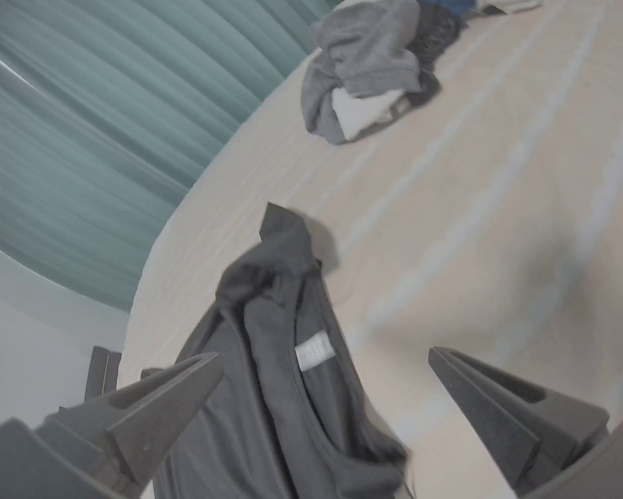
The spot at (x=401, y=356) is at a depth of fourteen centimetres.
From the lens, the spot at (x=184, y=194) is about one hundred forty-six centimetres away.
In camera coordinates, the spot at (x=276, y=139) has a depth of forty-nine centimetres.
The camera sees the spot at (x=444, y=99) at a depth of twenty centimetres.
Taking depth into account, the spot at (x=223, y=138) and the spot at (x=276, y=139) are one hundred five centimetres apart.
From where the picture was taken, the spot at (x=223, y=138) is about one hundred thirty centimetres away.
